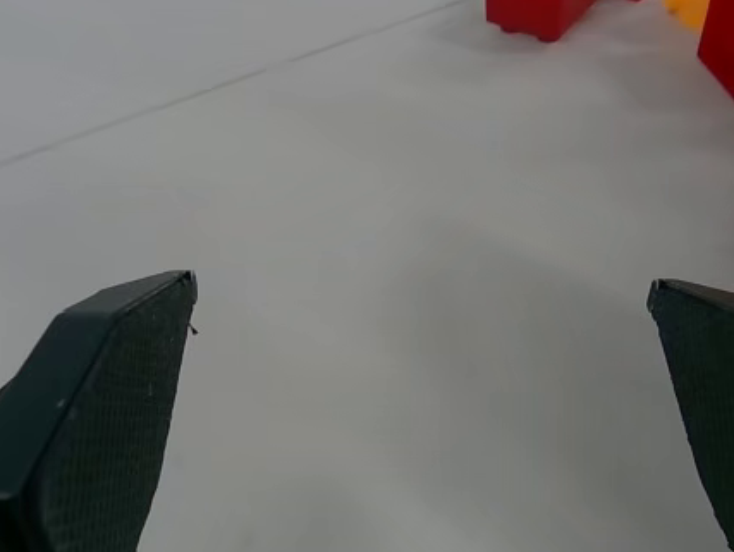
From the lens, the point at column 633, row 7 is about 263 millimetres away.
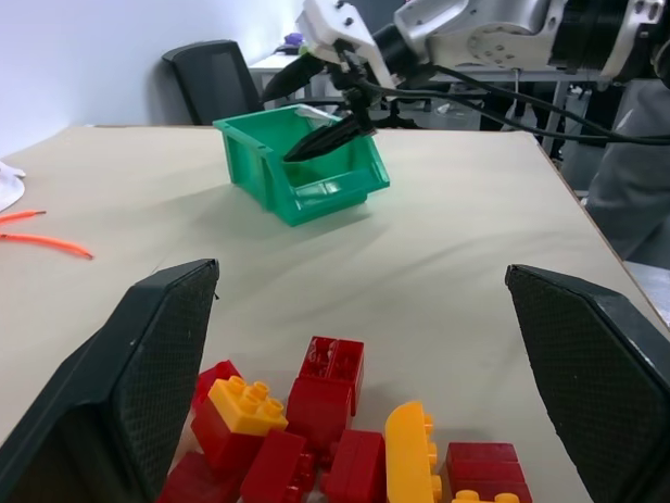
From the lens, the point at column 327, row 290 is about 346 millimetres away.
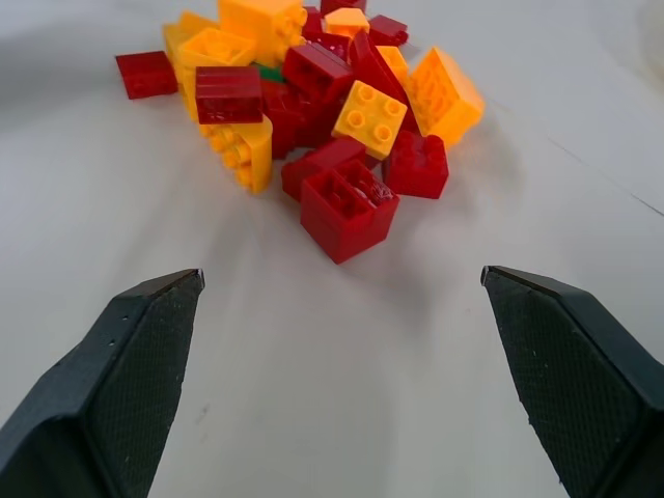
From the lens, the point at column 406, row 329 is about 176 millimetres away.
